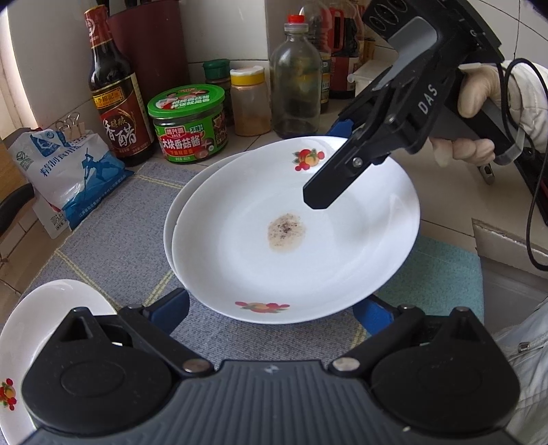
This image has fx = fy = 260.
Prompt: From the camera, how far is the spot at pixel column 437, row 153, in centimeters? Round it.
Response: 16 centimeters.

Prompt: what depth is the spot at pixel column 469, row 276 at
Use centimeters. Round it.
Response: 18 centimeters.

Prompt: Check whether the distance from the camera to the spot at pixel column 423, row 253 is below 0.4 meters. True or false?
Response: True.

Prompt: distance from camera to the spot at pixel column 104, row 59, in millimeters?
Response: 216 millimeters.

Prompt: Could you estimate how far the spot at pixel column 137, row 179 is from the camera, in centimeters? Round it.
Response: 30 centimeters.

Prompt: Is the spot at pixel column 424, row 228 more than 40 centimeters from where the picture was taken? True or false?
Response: False.

